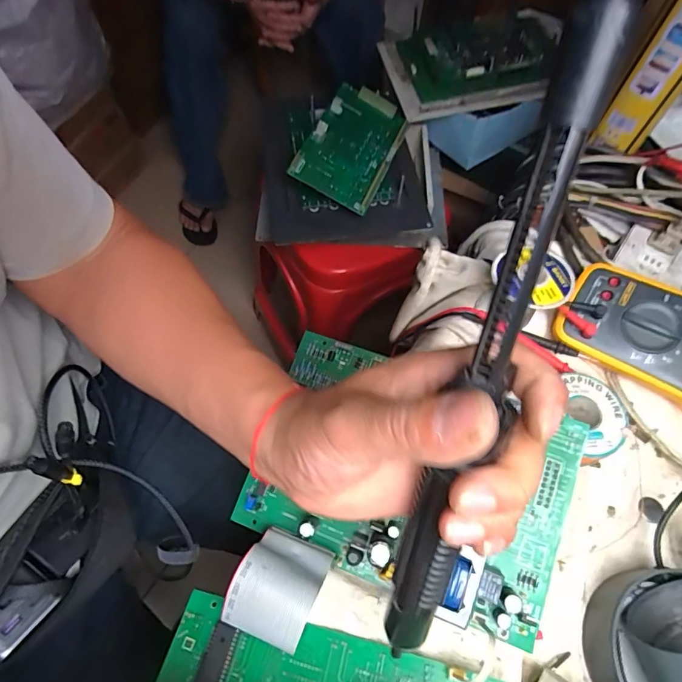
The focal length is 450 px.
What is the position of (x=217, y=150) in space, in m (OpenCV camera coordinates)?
(-0.338, -0.522, 1.229)

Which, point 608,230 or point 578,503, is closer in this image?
point 578,503

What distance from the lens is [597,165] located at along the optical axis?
0.492 meters

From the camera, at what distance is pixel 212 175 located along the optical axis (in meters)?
1.261

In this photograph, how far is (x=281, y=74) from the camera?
4.767 ft

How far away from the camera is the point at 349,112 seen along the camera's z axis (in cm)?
64.8

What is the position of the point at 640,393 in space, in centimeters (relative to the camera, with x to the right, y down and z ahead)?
(26.2, 4.6, 39.3)

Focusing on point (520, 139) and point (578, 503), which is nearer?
point (578, 503)

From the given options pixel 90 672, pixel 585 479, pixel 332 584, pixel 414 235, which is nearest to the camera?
pixel 332 584

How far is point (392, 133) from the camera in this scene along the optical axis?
2.159 ft

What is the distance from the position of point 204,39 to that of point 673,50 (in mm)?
972

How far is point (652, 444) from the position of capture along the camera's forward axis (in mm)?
373

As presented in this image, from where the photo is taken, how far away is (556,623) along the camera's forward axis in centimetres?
31.5

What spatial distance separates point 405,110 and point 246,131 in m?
0.642

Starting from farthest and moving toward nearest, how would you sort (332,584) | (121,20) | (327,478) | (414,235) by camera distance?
(121,20) → (414,235) → (332,584) → (327,478)

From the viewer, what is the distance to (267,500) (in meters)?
0.346

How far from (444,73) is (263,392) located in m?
0.689

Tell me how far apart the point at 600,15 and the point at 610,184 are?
43.7 centimetres

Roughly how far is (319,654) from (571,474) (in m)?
0.214

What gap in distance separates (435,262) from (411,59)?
0.475 metres

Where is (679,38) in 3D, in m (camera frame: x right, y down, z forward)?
(0.322, -0.287, 0.426)

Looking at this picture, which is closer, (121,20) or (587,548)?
(587,548)

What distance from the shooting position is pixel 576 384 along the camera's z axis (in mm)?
361
